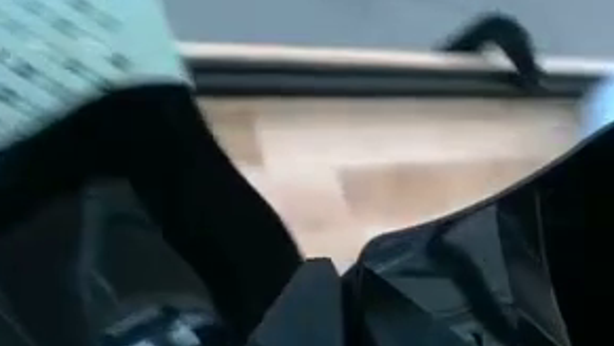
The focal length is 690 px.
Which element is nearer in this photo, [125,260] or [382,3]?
[125,260]

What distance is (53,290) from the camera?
7.30 inches

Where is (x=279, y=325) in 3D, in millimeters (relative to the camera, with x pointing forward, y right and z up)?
(81, -3, -18)

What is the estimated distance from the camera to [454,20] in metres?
2.109

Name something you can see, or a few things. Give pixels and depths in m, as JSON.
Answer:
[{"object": "square plate", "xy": [102, 264], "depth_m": 0.191}]

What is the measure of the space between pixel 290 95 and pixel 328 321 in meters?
0.395

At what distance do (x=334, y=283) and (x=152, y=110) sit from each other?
0.121 metres

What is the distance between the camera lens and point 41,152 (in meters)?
0.195

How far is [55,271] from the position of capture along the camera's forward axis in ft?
0.617

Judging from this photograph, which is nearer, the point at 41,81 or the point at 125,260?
the point at 125,260

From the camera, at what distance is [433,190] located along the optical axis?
19.77 inches

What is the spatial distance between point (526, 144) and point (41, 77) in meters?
0.450

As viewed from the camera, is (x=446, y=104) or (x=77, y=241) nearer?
(x=77, y=241)

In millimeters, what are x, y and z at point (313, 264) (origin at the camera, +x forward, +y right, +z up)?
(105, 1, -14)

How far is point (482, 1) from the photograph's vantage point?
222.0cm

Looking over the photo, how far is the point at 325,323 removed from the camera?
0.082m

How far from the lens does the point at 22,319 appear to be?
0.181 metres
